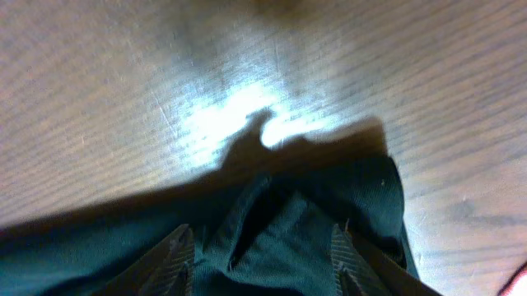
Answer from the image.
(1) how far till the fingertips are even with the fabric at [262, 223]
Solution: about 1.9 cm
